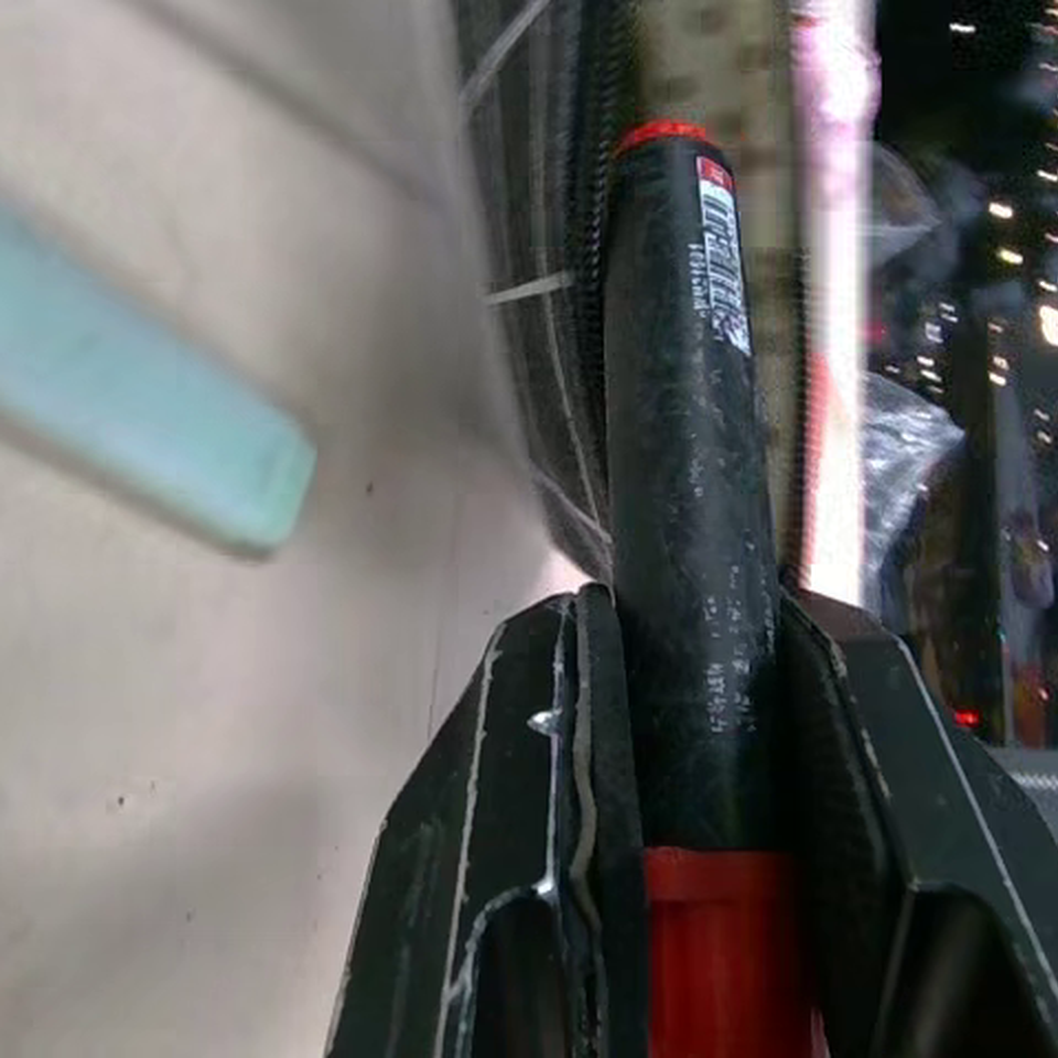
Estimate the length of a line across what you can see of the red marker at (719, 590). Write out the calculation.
Physical span ≈ 1.6 cm
Edges: (616, 599), (779, 586)
Span in pixels = sqrt((779 - 616)^2 + (599 - 586)^2) = 164 px
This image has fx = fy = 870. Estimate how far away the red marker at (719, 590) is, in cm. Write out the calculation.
Depth = focal length * physical span / span in pixels = 870 * 1.6 / 164 = 8.5 cm
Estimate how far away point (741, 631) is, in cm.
8.1
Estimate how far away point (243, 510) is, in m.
0.16
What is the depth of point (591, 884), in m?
0.06
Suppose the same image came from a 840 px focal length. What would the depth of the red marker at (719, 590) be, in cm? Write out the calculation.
Depth = focal length * physical span / span in pixels = 840 * 1.6 / 164 = 8.2 cm
